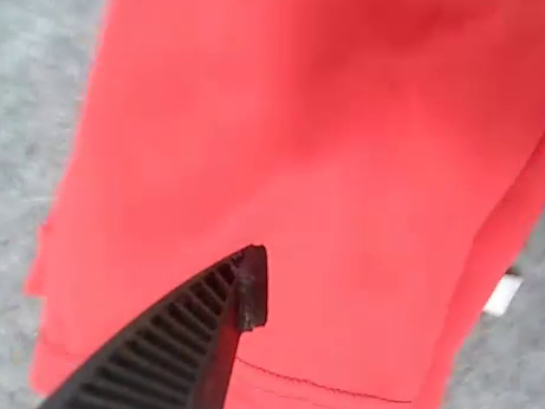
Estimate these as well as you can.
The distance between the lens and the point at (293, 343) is 20.5 centimeters.
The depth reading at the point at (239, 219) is 18.5 centimeters.
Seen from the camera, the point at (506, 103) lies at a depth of 16.1 centimeters.
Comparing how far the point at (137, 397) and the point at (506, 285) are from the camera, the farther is the point at (506, 285).
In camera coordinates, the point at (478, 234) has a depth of 17.7 centimeters.
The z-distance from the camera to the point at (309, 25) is 16.7 centimeters.
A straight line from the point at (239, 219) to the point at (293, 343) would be 5.5 centimeters long.
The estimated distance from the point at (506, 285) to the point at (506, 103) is 6.2 centimeters.
